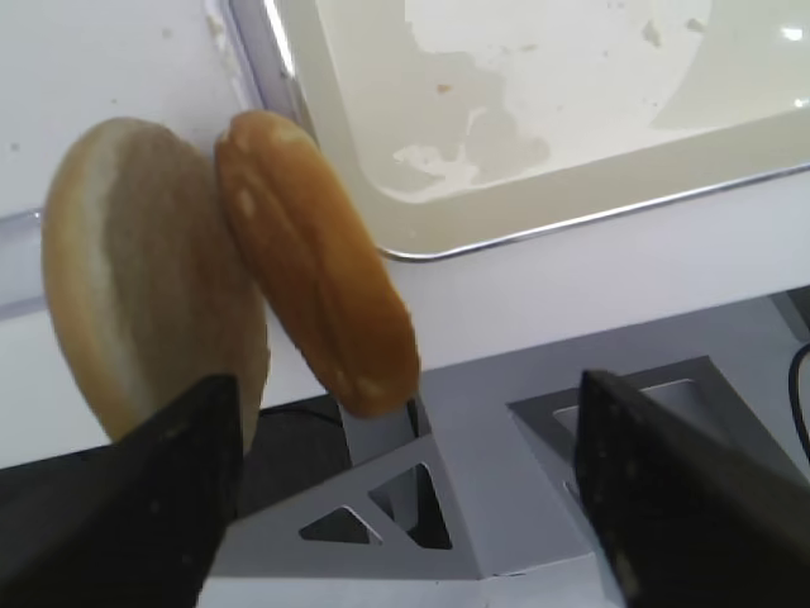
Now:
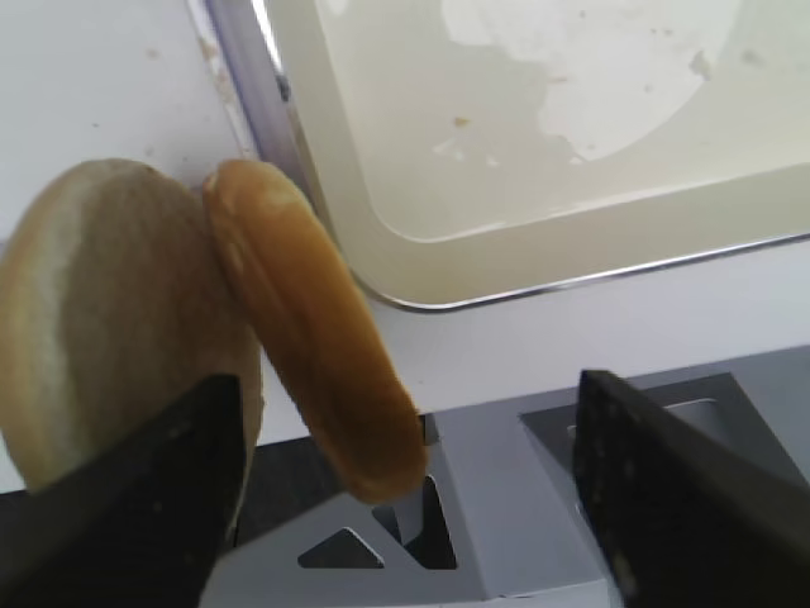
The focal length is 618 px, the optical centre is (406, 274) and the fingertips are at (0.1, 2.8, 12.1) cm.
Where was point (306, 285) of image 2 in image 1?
[315, 203]
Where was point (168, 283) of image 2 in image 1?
[187, 228]
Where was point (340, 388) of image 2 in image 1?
[347, 293]
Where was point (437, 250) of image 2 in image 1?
[423, 209]
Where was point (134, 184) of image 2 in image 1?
[157, 138]
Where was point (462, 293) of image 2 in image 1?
[448, 244]
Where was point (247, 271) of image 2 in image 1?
[257, 208]
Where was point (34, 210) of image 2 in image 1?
[77, 150]
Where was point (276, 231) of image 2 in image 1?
[287, 159]
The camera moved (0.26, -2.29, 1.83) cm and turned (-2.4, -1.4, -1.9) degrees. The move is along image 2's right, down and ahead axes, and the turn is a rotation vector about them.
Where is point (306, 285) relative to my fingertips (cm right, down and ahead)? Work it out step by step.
Match in image 1: (315, 203)
Lens distortion: small
With the camera's turn undone = (315, 203) rotated by (2.4, 1.4, 1.9) degrees = (333, 174)
Shift in y = 174 - 285 = -111 px
Pixels from centre = 174 - 274 = -100 px
Depth = (focal length * move down - pixels from centre * move ahead) / shift = (618 * (-2.29) - (-100) * 1.83) / (-111) = (-1415.22 - (-183)) / (-111) = -1232.22 / (-111) = 11.1 cm
Right of the camera = (x - centre x) * depth / focal length = (306 - 406) * 11.1 / 618 = -1.8 cm
Down from the camera = (y - centre y) * depth / focal length = (285 - 274) * 11.1 / 618 = 0.2 cm
From the fingertips = (right, down, depth) - fingertips = (-1.8, 0.2, 11.1) - (0.1, 2.8, 12.1) = (-1.9, -2.6, -1.0) cm
Between the fingers? no
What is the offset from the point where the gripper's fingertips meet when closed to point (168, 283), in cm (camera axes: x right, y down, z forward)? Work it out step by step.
Match in image 1: (187, 228)
Lens distortion: small
With the camera's turn undone = (187, 228) rotated by (2.4, 1.4, 1.9) degrees = (205, 195)
Shift in y = 195 - 283 = -88 px
Pixels from centre = 195 - 274 = -79 px
Depth = (focal length * move down - pixels from centre * move ahead) / shift = (618 * (-2.29) - (-79) * 1.83) / (-88) = (-1415.22 - (-144.57)) / (-88) = -1270.65 / (-88) = 14.4 cm
Right of the camera = (x - centre x) * depth / focal length = (168 - 406) * 14.4 / 618 = -5.5 cm
Down from the camera = (y - centre y) * depth / focal length = (283 - 274) * 14.4 / 618 = 0.2 cm
From the fingertips = (right, down, depth) - fingertips = (-5.5, 0.2, 14.4) - (0.1, 2.8, 12.1) = (-5.6, -2.6, 2.3) cm
Between the fingers? no
